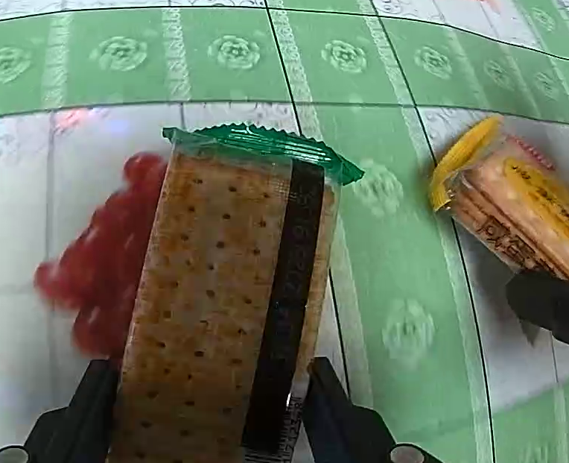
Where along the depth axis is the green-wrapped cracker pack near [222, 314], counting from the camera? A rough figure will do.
About 10 cm.
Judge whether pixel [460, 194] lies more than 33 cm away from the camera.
No.
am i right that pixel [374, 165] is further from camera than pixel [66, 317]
Yes.
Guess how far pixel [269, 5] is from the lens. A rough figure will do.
About 19 cm.
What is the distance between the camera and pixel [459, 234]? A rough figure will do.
About 17 cm.
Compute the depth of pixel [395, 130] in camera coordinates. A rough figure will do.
About 18 cm.
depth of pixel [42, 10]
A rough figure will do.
About 16 cm.
